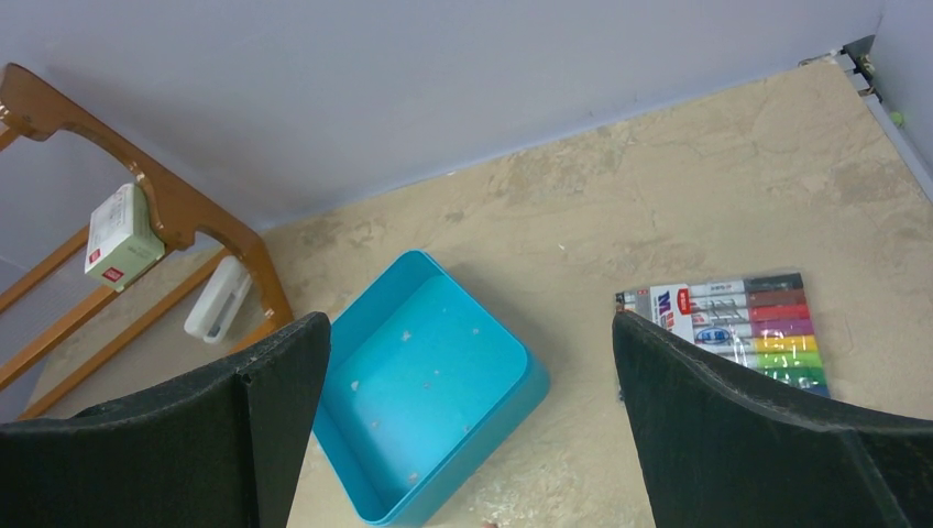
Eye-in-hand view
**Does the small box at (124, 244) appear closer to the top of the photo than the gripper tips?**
Yes.

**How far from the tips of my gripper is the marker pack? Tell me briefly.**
298 millimeters.

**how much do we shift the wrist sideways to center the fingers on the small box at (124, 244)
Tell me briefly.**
Estimate: 311 millimeters to the left.

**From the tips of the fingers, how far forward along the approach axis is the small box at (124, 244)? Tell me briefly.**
Still 200 millimeters.

